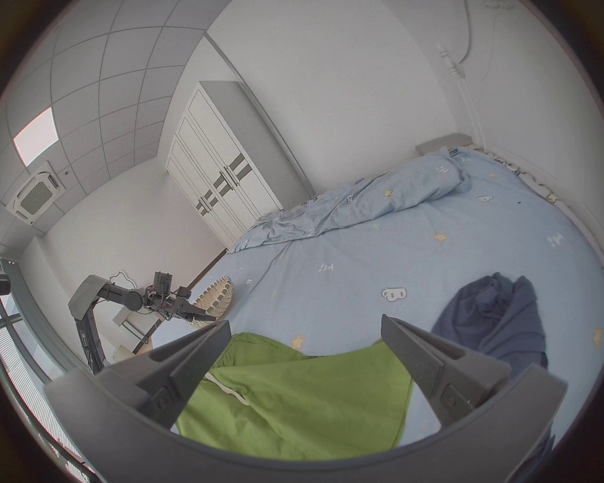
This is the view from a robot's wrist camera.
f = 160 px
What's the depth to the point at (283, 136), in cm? approximately 153.8 cm
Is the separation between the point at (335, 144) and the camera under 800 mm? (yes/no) no
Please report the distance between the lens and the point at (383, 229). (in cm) approximately 49.6 cm
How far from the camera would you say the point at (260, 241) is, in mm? approximately 1040 mm
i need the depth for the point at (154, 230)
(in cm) approximately 241.0 cm
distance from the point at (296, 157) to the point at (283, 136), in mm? approximately 266 mm
